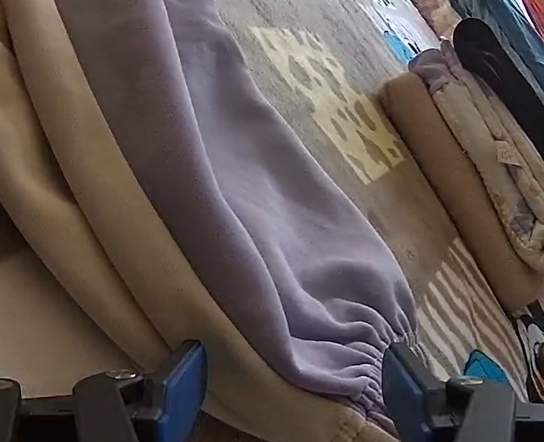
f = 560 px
The spot at pixel (58,359) sits 15 centimetres from the camera.
In this image, the depth of the spot at pixel (14,302) is roughly 15 centimetres.
Seen from the camera, the spot at pixel (365,162) lies further off than the spot at pixel (4,244) by about 25 centimetres.
